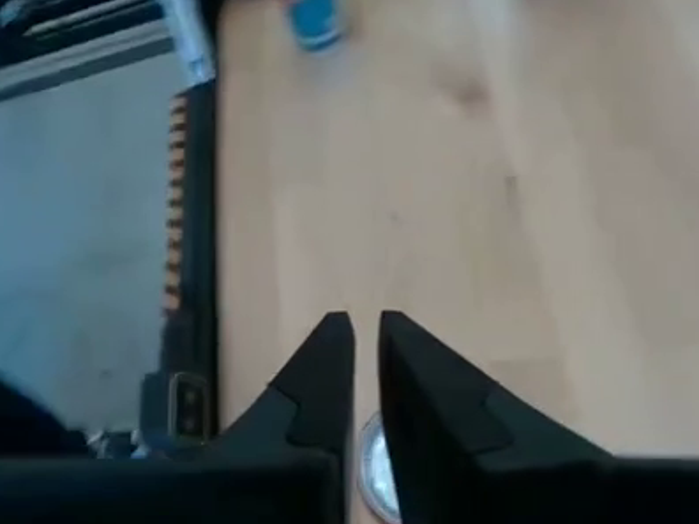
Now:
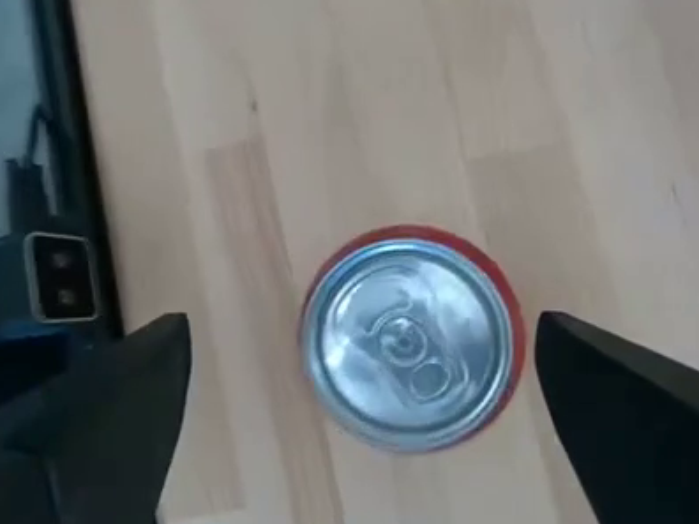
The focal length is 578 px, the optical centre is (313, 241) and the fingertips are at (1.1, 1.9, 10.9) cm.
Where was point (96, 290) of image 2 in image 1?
[206, 420]
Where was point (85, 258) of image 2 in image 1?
[203, 398]
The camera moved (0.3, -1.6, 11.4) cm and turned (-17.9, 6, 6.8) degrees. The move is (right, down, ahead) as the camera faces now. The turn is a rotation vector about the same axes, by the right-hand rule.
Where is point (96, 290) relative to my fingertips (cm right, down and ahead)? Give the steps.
In image 1: (206, 420)
Lens distortion: small
Without the rotation = (206, 420) rotated by (17.9, -6, -6.8) degrees = (160, 251)
Shift in x = 160 - 96 = 64 px
Pixels from centre = 160 - 313 = -153 px
Depth = (focal length * move right - pixels from centre * move ahead) / shift = (578 * 0.3 - (-153) * 11.4) / 64 = (173.4 - (-1744.2)) / 64 = 1917.6 / 64 = 30.0 cm
Right of the camera = (x - centre x) * depth / focal length = (96 - 313) * 30.0 / 578 = -11.3 cm
Down from the camera = (y - centre y) * depth / focal length = (290 - 241) * 30.0 / 578 = 2.5 cm
Offset = (right, down, depth) - fingertips = (-11.3, 2.5, 30.0) - (1.1, 1.9, 10.9) = (-12.4, 0.6, 19.1) cm
Would the fingertips close on that exact spot? no
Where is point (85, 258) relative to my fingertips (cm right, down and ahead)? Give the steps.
In image 1: (203, 398)
Lens distortion: small
Without the rotation = (203, 398) rotated by (17.9, -6, -6.8) degrees = (153, 231)
Shift in x = 153 - 85 = 68 px
Pixels from centre = 153 - 313 = -160 px
Depth = (focal length * move right - pixels from centre * move ahead) / shift = (578 * 0.3 - (-160) * 11.4) / 68 = (173.4 - (-1824)) / 68 = 1997.4 / 68 = 29.4 cm
Right of the camera = (x - centre x) * depth / focal length = (85 - 313) * 29.4 / 578 = -11.6 cm
Down from the camera = (y - centre y) * depth / focal length = (258 - 241) * 29.4 / 578 = 0.9 cm
Offset = (right, down, depth) - fingertips = (-11.6, 0.9, 29.4) - (1.1, 1.9, 10.9) = (-12.7, -1.0, 18.5) cm
Would the fingertips close on that exact spot? no
